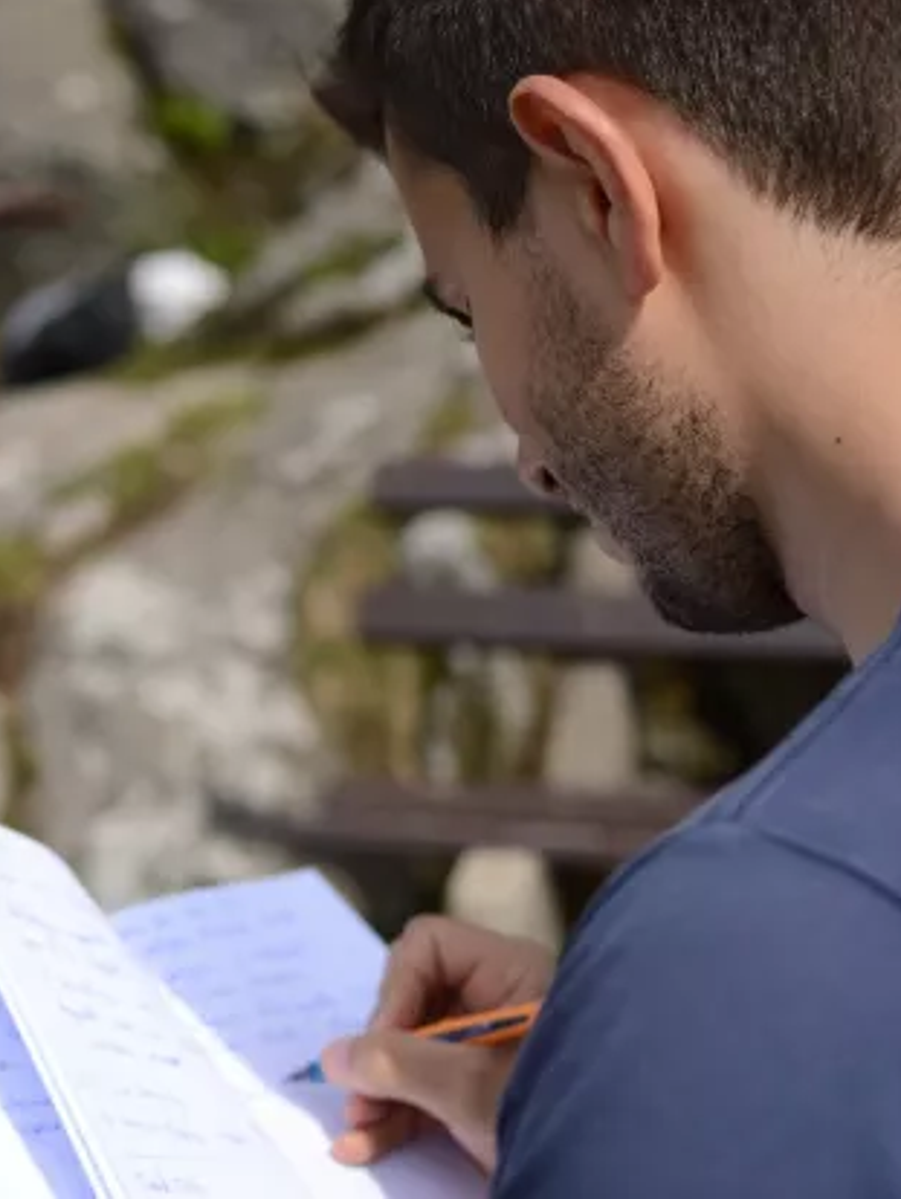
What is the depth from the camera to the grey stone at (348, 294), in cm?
499.2
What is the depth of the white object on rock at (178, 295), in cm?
580.1
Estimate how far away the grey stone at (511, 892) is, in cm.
309.0
